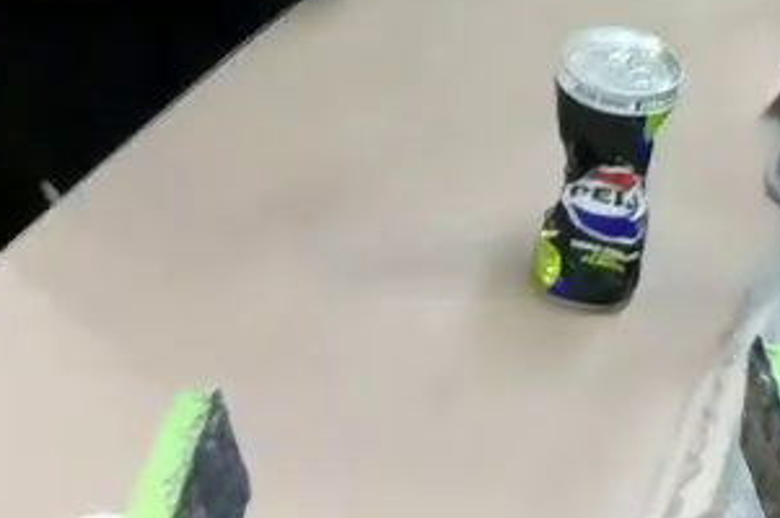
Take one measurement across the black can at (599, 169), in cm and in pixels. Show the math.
Real size ≈ 13.3 cm
Opposite edges: (572, 300), (630, 29)
Apparent size = √((630 - 572)² + (300 - 29)²) = 277 px
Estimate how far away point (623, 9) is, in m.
0.688
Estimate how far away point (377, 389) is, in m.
0.402
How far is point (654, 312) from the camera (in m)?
0.458
